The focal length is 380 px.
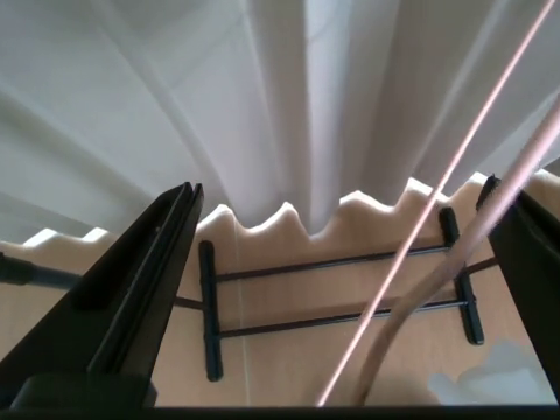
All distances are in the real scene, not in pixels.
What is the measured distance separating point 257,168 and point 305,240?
0.405m

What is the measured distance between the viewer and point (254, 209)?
1.068m

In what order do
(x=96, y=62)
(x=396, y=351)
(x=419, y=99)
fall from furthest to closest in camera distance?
1. (x=396, y=351)
2. (x=419, y=99)
3. (x=96, y=62)

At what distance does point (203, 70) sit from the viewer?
1.706ft

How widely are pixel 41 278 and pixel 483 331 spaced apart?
1080mm

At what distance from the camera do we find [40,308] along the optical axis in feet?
3.956

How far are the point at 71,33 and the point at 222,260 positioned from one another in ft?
2.670

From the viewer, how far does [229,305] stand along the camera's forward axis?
3.761ft

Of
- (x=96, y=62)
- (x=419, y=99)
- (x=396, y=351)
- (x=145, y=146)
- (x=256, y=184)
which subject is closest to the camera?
(x=96, y=62)

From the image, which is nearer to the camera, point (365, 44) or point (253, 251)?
point (365, 44)

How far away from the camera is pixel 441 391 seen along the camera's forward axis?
101.5cm

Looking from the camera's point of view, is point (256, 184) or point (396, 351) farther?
point (396, 351)

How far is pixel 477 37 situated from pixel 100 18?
0.499m

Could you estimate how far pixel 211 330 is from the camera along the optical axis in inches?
43.47

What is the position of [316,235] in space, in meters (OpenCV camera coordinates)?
(0.115, 0.077, 1.177)

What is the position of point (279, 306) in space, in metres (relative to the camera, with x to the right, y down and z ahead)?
(0.000, 0.284, 1.129)

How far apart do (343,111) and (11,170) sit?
63.8cm

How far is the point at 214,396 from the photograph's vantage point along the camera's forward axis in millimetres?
1082

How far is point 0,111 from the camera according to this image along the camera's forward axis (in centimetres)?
61.7

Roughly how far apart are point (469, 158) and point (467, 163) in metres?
0.026

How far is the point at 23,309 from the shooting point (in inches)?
47.55

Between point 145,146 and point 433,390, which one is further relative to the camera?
point 433,390

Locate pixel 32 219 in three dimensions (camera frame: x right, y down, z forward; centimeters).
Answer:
(-66.4, 2.7, 107.6)
